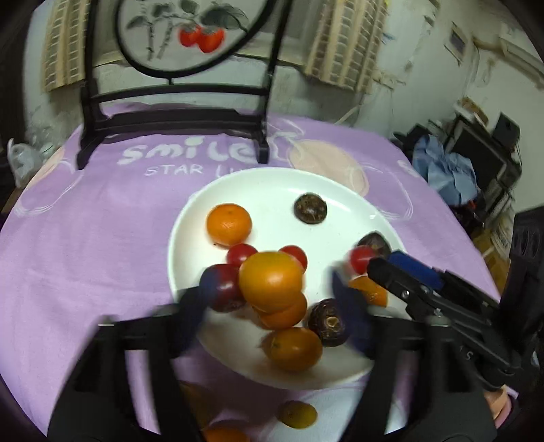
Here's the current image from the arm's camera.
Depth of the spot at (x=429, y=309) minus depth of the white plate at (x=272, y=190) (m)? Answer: -0.181
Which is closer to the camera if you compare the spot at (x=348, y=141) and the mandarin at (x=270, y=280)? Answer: mandarin at (x=270, y=280)
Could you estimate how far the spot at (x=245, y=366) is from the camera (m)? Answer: 0.111
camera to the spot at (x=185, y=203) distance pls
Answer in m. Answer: 0.235
